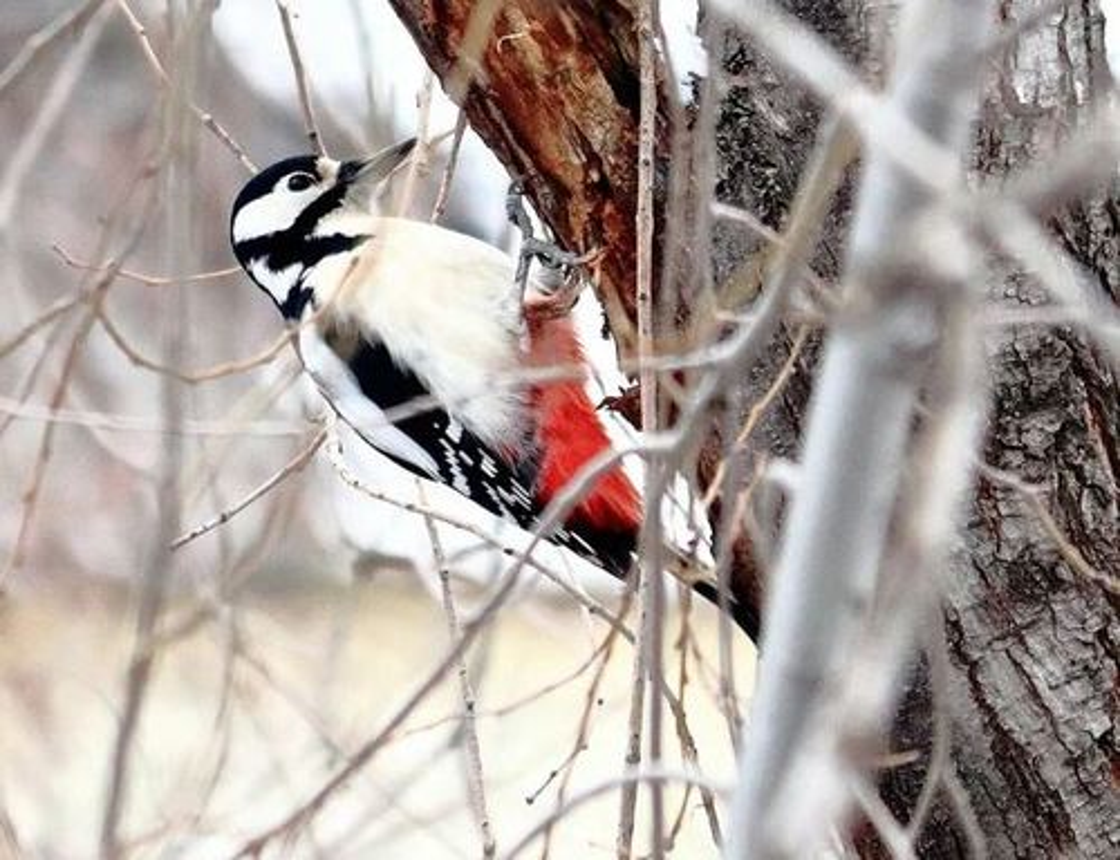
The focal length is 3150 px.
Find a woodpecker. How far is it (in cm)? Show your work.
Location: (433, 346)
Edges: (258, 175), (702, 592)
Size in the image = √((702 − 258)² + (592 − 175)²) = 609 px
Real size ≈ 17.8 cm
Distance = focal length × real size / size in the image = 3150 × 17.8 / 609 = 92.1 cm
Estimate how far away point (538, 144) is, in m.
0.802
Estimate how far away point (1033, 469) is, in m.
0.757
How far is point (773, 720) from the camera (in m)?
0.538
